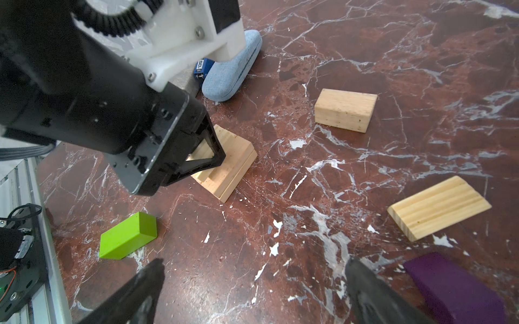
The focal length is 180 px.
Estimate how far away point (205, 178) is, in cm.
22.5
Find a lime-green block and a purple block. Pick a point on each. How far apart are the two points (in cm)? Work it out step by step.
Lime-green block: at (134, 232), depth ≈ 22.4 cm
Purple block: at (460, 300), depth ≈ 11.7 cm
Gap in the image plane ≈ 27.9 cm
Depth gap = 22.4 − 11.7 = 10.7 cm
Total distance = √(gap in the image plane² + depth gap²) = √(27.9² + 10.7²) = 29.9 cm
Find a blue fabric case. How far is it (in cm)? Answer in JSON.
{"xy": [228, 73], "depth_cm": 30.1}
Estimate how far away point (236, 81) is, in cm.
31.0
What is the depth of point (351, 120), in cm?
21.0
